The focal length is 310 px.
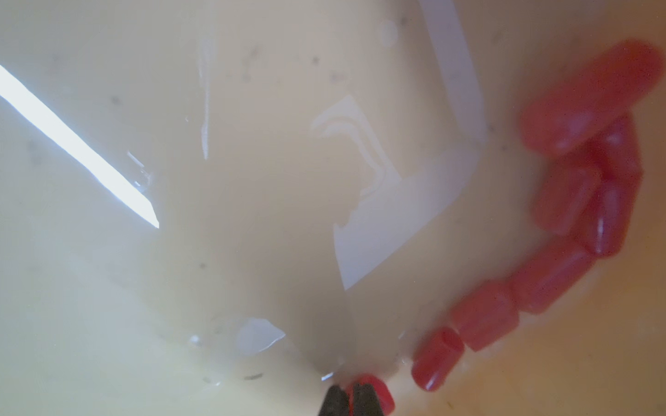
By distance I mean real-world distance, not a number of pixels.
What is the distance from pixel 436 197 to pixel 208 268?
0.176ft

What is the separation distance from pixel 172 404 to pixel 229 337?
1.13 inches

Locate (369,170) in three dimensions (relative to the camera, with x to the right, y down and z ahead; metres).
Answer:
(0.008, -0.007, 0.065)

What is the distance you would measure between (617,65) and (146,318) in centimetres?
11.1

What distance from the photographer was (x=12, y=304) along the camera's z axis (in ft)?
0.223

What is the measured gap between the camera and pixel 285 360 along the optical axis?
8.8cm

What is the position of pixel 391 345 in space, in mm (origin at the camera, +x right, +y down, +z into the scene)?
(18, 39, 93)

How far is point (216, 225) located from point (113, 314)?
32 millimetres

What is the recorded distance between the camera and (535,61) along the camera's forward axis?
58mm

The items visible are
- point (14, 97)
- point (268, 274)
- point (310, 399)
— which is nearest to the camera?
point (14, 97)

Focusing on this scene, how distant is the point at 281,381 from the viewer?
92mm

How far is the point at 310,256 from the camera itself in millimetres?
73

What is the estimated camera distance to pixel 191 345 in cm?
8.0

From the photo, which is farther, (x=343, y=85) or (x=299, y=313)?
(x=299, y=313)

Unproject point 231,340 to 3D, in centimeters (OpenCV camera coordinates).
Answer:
(-2.6, 3.2, 8.1)

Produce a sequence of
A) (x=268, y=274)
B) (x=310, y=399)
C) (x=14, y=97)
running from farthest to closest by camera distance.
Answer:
1. (x=310, y=399)
2. (x=268, y=274)
3. (x=14, y=97)

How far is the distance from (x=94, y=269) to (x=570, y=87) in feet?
0.336

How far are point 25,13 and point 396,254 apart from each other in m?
0.077

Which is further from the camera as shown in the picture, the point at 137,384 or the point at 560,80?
the point at 137,384

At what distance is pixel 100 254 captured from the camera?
6.6 cm

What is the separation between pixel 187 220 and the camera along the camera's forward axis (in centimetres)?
6.5

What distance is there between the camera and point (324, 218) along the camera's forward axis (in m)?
0.069
